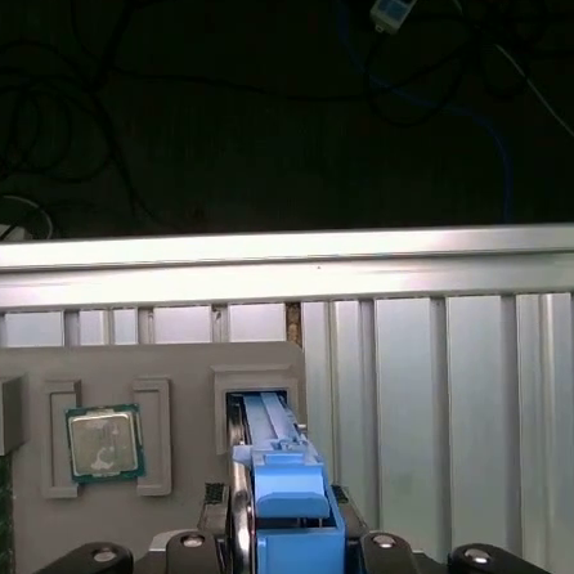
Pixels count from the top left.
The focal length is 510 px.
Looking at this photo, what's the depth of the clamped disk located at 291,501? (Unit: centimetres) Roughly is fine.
12
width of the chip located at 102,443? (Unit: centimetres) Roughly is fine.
4
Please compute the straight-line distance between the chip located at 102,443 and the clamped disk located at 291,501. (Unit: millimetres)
160
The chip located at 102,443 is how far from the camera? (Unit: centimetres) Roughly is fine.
25
